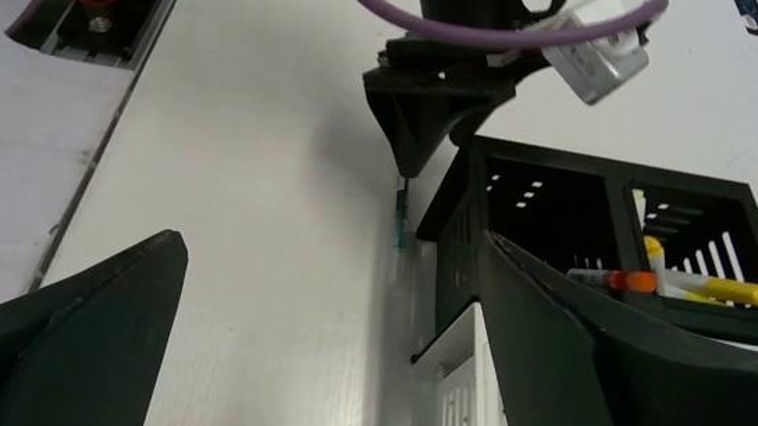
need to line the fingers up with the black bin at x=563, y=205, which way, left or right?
right
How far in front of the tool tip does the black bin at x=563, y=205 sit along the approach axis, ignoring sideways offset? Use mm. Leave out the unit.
135
